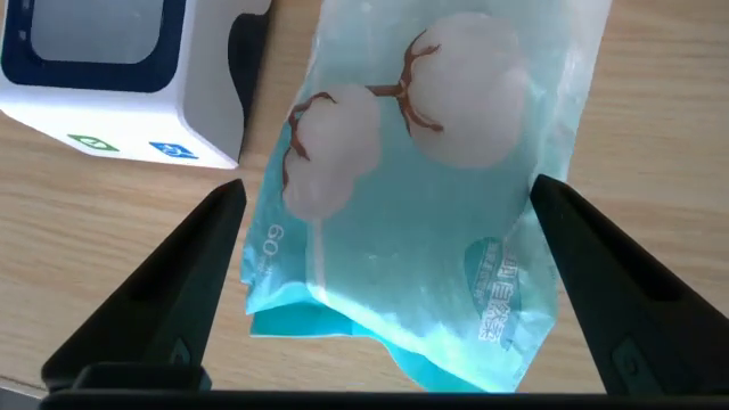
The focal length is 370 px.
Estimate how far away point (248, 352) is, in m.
0.175
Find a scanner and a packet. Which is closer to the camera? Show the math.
Scanner: pixel (103, 68), depth ≈ 14.3 cm
Packet: pixel (422, 205), depth ≈ 11.7 cm
Depths: 11.7 < 14.3
Answer: packet
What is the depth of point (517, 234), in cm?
11.5
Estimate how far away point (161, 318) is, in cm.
7.0
